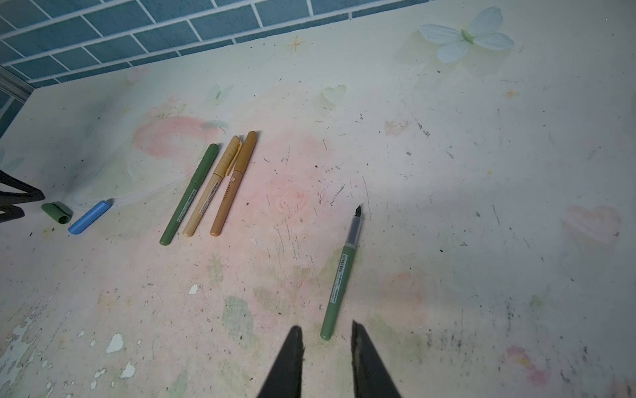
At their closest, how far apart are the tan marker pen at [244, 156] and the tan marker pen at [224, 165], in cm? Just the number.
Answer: 1
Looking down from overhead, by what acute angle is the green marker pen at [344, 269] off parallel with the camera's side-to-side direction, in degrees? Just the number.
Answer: 71
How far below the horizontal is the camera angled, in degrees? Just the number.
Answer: 61
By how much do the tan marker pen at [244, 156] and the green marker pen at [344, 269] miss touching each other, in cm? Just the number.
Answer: 15
